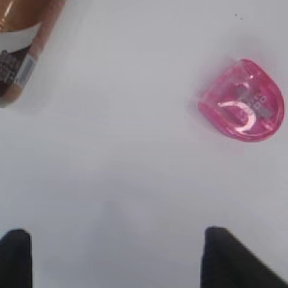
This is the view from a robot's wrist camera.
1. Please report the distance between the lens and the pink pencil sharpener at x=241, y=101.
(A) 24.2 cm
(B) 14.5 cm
A
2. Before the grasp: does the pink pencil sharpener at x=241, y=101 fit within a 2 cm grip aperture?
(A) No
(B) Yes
A
